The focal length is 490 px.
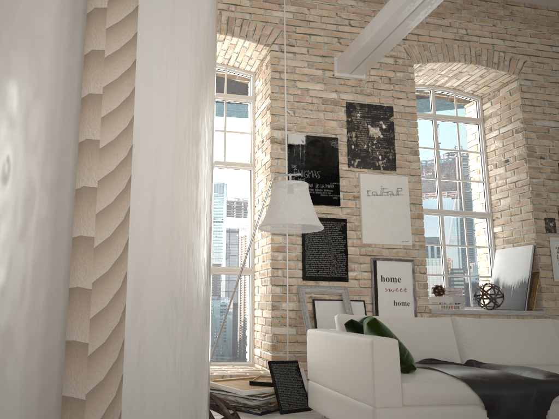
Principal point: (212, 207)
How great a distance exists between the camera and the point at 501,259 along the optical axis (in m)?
6.08

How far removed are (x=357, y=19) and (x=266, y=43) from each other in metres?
1.22

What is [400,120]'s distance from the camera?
223 inches

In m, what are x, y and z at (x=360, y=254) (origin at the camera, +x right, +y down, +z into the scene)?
(1.60, 0.51, 5.27)

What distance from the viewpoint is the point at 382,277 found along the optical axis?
5.25 m

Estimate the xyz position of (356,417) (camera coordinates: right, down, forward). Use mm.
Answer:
(900, 1316, 3046)

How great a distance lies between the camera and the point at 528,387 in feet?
9.86

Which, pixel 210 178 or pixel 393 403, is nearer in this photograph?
pixel 210 178

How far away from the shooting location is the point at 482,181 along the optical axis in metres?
6.51

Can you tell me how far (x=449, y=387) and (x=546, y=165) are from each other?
4290 millimetres

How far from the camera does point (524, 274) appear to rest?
566cm

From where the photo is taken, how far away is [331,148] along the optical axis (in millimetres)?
5407

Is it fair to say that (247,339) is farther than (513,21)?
No

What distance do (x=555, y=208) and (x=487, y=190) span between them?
0.82 meters

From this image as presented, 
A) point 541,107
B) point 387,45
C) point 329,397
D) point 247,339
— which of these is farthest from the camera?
point 541,107

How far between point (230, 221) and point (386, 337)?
300 cm

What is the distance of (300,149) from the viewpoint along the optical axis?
5337 millimetres

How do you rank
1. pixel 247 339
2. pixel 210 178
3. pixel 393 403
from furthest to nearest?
pixel 247 339 > pixel 393 403 > pixel 210 178

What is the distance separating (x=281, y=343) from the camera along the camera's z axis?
4.93 metres

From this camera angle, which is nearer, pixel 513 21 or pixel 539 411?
pixel 539 411

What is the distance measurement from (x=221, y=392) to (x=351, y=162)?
2.87m

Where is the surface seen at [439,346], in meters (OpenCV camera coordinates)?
(1.76, 1.08, 3.77)

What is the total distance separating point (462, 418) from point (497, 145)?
15.1 feet
